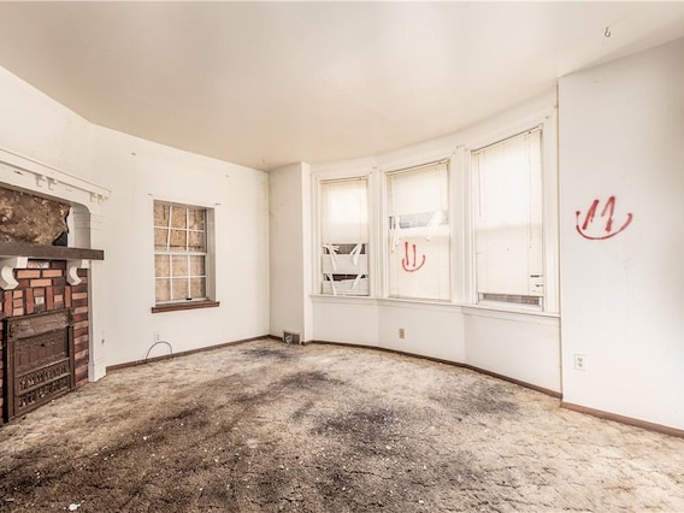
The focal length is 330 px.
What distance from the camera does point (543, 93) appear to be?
292 cm

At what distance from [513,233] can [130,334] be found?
422 cm

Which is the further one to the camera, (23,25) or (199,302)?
(199,302)

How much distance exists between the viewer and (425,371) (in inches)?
140

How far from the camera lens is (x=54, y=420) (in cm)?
238

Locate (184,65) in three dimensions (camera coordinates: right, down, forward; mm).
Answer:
(-1162, -1408, 2406)

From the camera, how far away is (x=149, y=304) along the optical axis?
3.83 meters

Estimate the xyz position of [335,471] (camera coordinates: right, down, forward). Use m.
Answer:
(-0.04, 1.19, 1.83)

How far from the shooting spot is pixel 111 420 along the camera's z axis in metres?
2.40

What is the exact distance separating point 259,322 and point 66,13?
158 inches

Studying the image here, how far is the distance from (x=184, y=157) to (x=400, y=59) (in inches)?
121

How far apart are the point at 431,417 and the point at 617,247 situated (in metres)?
1.83

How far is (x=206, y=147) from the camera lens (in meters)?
4.11

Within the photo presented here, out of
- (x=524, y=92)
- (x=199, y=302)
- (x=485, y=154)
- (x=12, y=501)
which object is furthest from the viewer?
(x=199, y=302)

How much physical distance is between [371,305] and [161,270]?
9.08 ft

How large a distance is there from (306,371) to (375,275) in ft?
5.14

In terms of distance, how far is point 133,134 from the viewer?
365 cm

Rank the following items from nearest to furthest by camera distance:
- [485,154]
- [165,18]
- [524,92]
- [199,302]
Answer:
[165,18] → [524,92] → [485,154] → [199,302]

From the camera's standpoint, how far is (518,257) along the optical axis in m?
3.20

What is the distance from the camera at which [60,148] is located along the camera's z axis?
2.99 meters

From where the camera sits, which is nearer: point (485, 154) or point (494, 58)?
point (494, 58)

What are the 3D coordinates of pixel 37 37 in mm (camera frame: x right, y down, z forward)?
(-1965, -1411, 2080)

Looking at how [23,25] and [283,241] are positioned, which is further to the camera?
[283,241]
